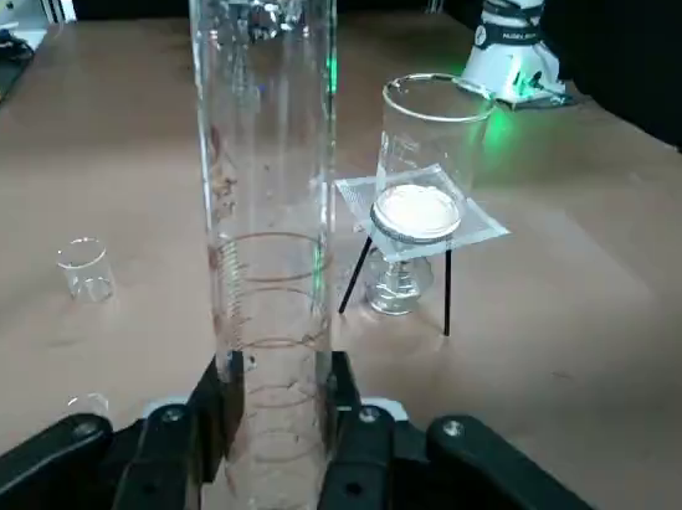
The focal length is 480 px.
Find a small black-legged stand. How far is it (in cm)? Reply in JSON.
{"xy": [369, 242], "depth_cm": 47.0}
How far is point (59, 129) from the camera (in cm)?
85.7
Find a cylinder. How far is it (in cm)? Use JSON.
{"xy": [261, 26], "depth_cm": 10.2}
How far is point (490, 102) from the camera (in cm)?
39.2
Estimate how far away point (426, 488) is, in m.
0.10
